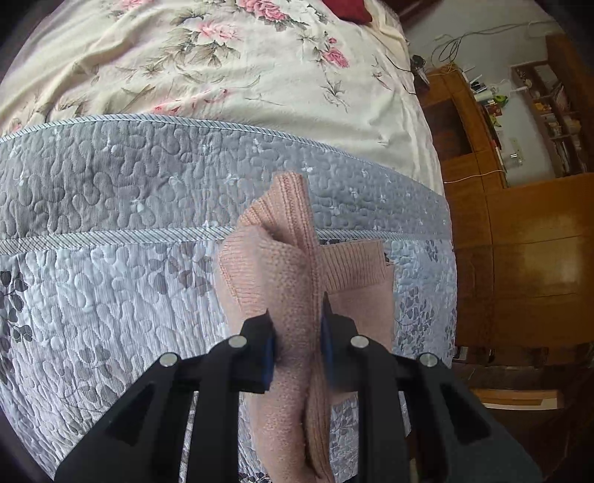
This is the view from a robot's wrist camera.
depth at the spot at pixel [250, 168]: 315 mm
viewer distance to the spot at pixel [158, 266]: 234 mm
range to the spot at pixel [133, 362]: 185 mm
more remote of the spot at pixel [139, 410] and the spot at pixel [166, 110]: the spot at pixel [166, 110]
the spot at pixel [125, 375] z-depth: 170 mm
the spot at pixel [235, 208] distance from viewpoint: 300 mm
straight-line distance the spot at pixel [250, 168] to the spot at pixel [235, 208]: 66 mm
